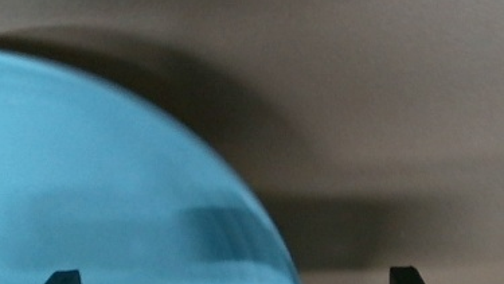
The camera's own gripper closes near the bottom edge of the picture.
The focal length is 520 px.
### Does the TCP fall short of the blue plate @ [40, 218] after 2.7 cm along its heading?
no

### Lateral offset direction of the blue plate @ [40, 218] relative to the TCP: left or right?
left

